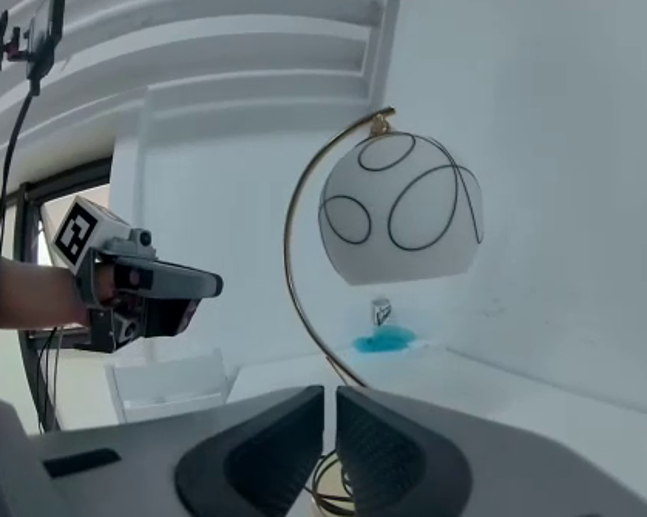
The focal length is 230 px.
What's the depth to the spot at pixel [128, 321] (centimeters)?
21.1 cm

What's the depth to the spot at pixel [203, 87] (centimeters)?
79.6 cm

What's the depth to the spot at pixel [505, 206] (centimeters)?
40.7 cm

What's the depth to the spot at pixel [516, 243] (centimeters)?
39.1 cm

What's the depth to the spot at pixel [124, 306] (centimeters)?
20.8 cm

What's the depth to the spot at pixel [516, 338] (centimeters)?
38.9 cm

